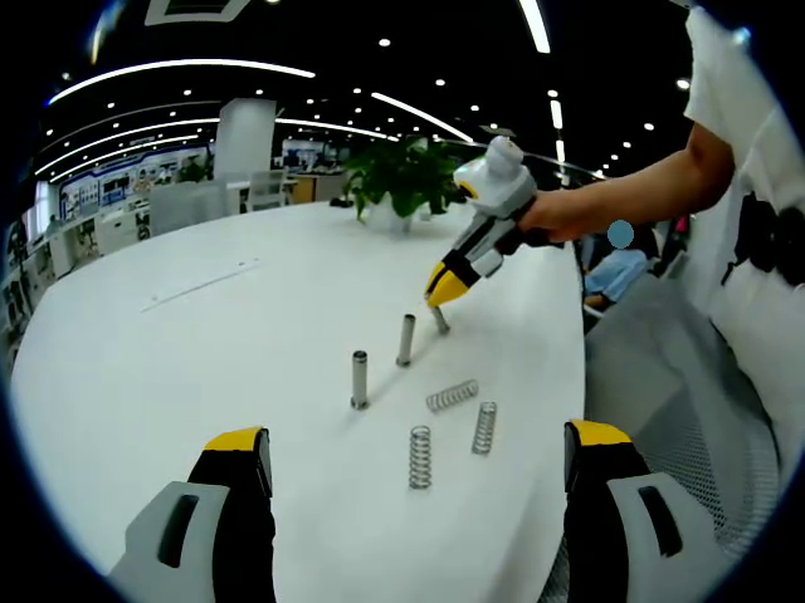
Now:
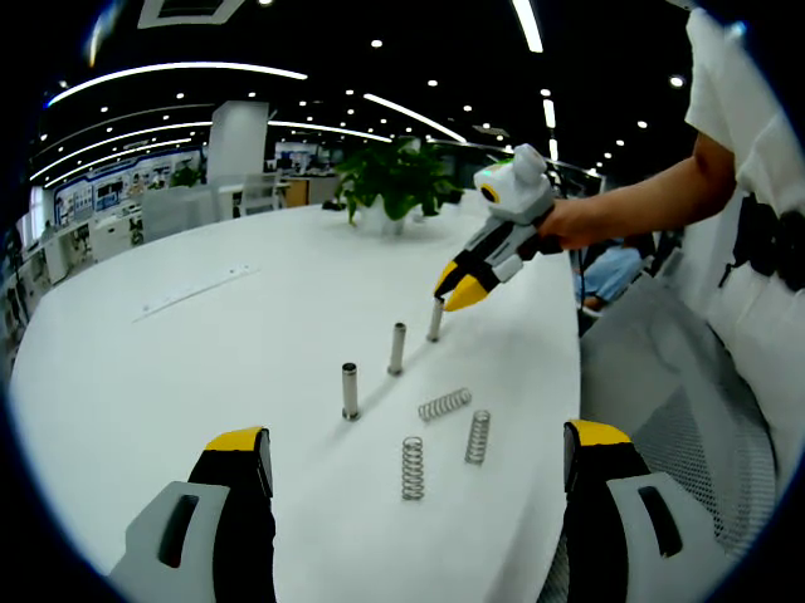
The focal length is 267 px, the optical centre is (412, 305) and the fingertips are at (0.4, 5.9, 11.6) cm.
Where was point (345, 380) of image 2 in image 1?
[355, 367]
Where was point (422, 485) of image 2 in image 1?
[429, 473]
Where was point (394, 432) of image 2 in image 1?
[402, 422]
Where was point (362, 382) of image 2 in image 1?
[371, 372]
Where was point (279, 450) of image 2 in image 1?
[284, 443]
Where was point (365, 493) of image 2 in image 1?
[372, 481]
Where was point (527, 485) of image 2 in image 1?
[531, 478]
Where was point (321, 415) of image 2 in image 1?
[328, 404]
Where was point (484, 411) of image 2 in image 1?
[491, 402]
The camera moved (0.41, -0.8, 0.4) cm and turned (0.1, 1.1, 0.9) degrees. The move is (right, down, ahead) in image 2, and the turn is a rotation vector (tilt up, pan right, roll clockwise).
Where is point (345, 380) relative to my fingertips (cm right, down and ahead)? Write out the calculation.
In image 1: (355, 367)
Lens distortion: too large to triangulate
Depth by eye ≈ 19.5 cm
Right of the camera ≈ -5.2 cm
Down from the camera ≈ 5.7 cm
Offset = (right, down, depth) - fingertips = (-5.2, 5.7, 19.5) - (0.4, 5.9, 11.6) = (-5.6, -0.2, 7.9) cm
Between the fingers? no
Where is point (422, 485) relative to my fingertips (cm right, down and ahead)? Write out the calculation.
In image 1: (429, 473)
Lens distortion: too large to triangulate
Depth by eye ≈ 17.0 cm
Right of the camera ≈ 0.7 cm
Down from the camera ≈ 13.7 cm
Offset = (right, down, depth) - fingertips = (0.7, 13.7, 17.0) - (0.4, 5.9, 11.6) = (0.3, 7.8, 5.4) cm
Between the fingers? no
